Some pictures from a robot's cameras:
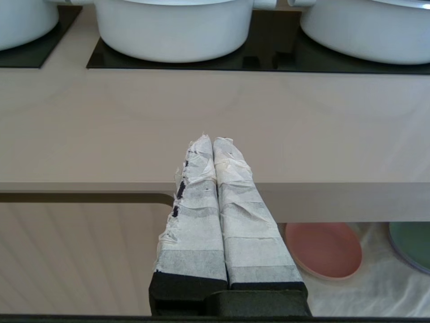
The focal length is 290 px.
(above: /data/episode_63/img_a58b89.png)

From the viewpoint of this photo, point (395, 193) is 0.388 meters away.
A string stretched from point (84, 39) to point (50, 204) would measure 0.408 meters.
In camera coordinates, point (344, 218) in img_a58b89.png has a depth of 0.420 meters.
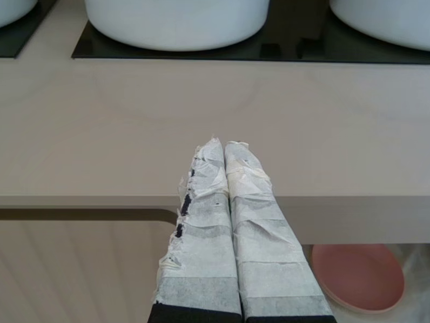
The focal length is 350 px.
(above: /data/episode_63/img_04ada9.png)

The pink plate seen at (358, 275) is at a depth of 0.758 meters.
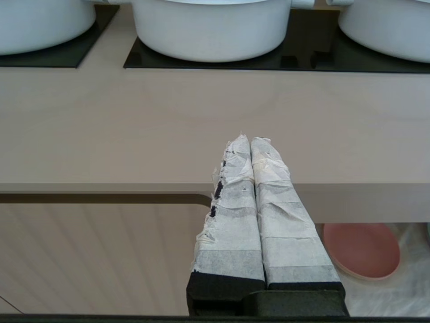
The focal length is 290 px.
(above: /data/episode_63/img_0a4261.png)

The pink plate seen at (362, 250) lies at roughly 0.724 meters from the camera.
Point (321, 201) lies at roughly 0.356 meters from the camera.
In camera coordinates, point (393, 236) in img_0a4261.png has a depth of 0.733 meters.
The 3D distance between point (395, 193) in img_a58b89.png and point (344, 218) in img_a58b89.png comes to 0.071 meters.
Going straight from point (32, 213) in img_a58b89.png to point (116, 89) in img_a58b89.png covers 0.230 meters.
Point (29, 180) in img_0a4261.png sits 0.340 meters from the camera.
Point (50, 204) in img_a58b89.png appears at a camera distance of 0.335 meters.
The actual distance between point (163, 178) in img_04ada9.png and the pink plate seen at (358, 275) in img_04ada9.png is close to 0.591 meters.
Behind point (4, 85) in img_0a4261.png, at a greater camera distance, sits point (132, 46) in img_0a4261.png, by 0.104 meters.
